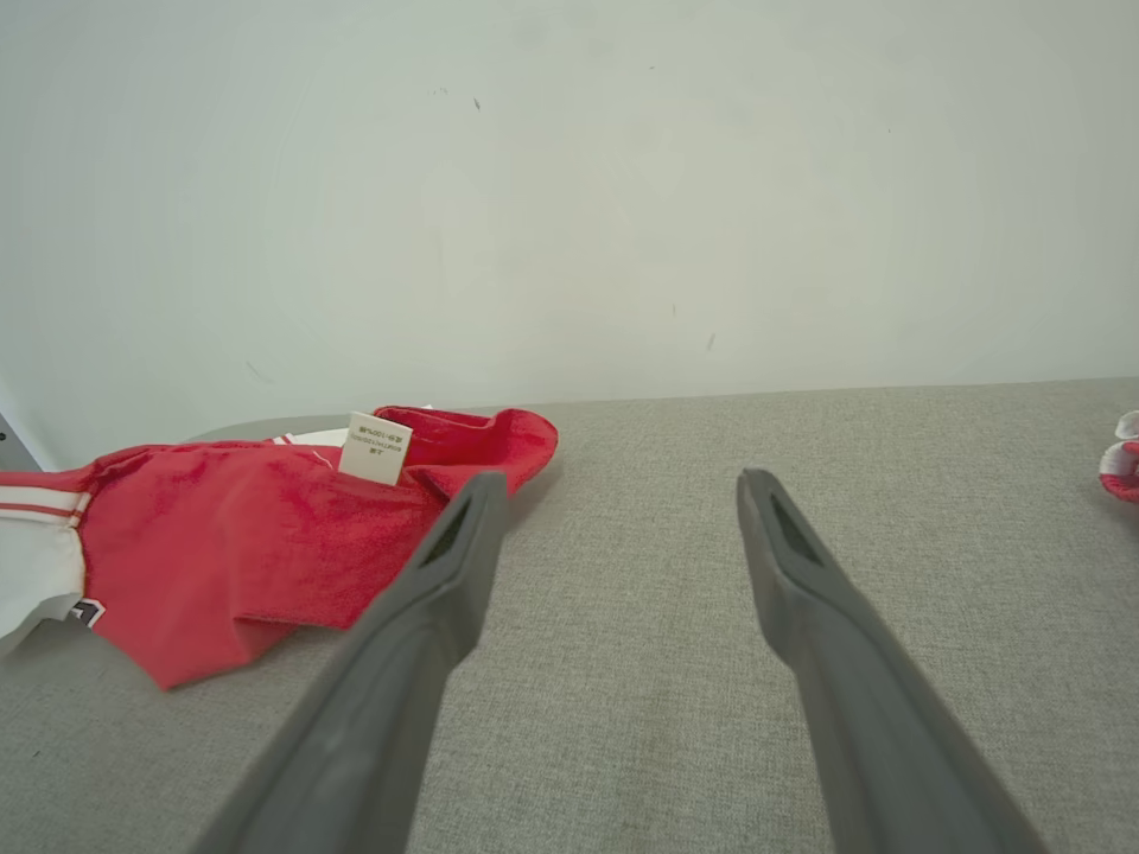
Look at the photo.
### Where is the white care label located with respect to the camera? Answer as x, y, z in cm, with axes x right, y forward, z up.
(-11.8, 26.7, -0.9)

